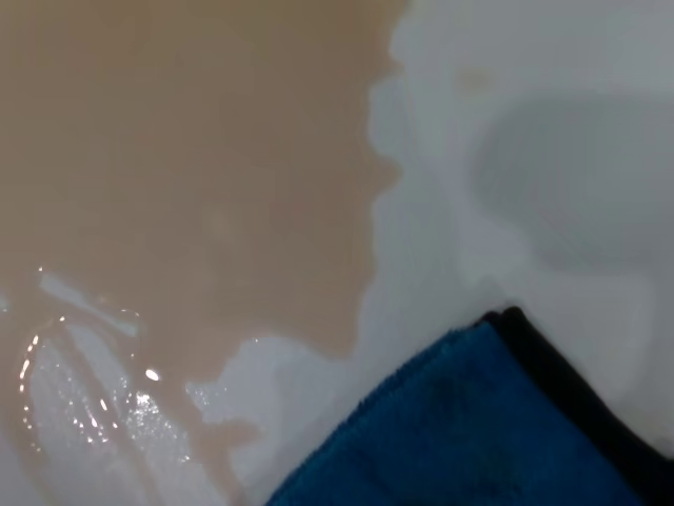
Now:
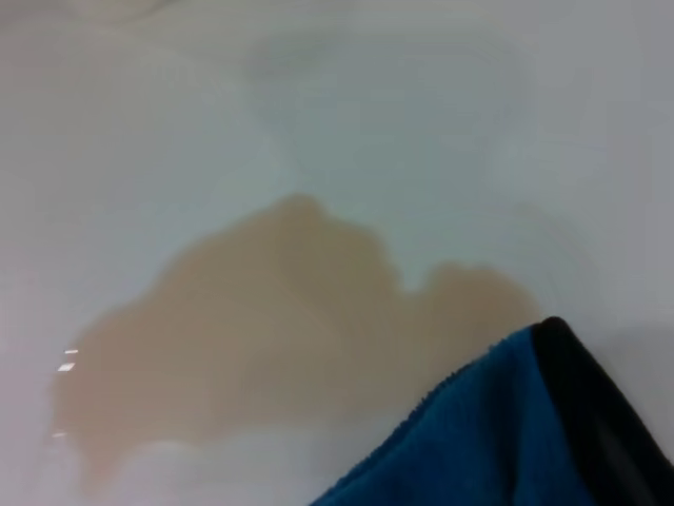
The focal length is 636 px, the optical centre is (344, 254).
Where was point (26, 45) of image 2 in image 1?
out of view
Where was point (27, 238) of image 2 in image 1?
out of view
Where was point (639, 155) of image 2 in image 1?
out of view
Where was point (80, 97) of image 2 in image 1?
out of view
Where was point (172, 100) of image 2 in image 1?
out of view
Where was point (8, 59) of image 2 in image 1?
out of view
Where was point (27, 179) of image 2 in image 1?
out of view
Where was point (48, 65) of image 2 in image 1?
out of view
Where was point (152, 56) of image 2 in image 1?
out of view
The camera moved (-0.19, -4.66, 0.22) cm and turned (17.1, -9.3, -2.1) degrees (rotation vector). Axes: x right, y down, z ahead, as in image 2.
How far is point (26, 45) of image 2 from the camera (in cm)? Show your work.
Same point in image 1: out of view, so can't triangulate
Estimated depth ≈ 25.0 cm
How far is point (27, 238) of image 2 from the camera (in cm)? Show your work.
Same point in image 1: out of view, so can't triangulate
Estimated depth ≈ 22.6 cm
